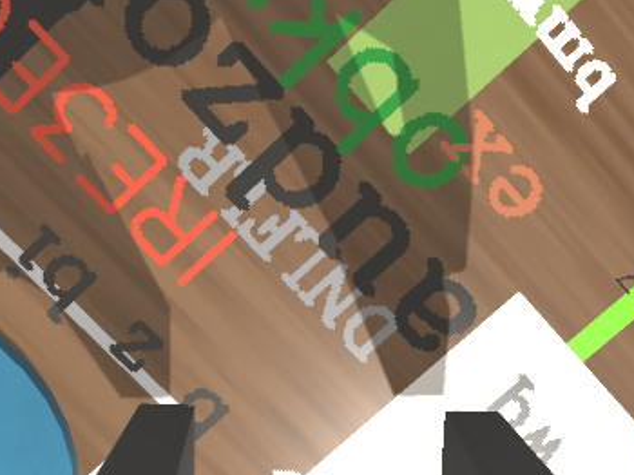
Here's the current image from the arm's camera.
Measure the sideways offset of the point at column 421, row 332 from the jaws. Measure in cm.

Right by 2.3 cm.

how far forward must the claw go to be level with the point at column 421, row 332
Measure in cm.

1.8 cm.

